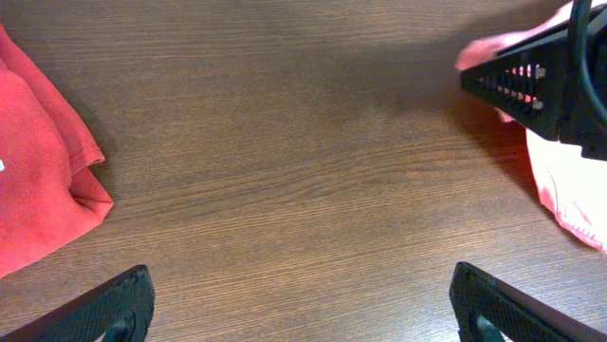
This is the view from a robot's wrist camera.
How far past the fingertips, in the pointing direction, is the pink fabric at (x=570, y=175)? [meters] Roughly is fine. Roughly 0.24 meters ahead of the tips.
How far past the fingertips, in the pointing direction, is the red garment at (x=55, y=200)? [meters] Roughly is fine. Roughly 0.14 meters ahead of the tips.
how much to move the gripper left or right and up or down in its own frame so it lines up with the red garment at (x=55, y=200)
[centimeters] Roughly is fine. Move the gripper 20 centimeters left and 6 centimeters down.
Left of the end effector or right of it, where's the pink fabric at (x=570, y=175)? Should be right.
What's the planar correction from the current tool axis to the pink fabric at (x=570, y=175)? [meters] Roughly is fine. Aligning the claw with the pink fabric at (x=570, y=175) in the end effector's frame takes 0.31 meters right and 0.09 meters down.
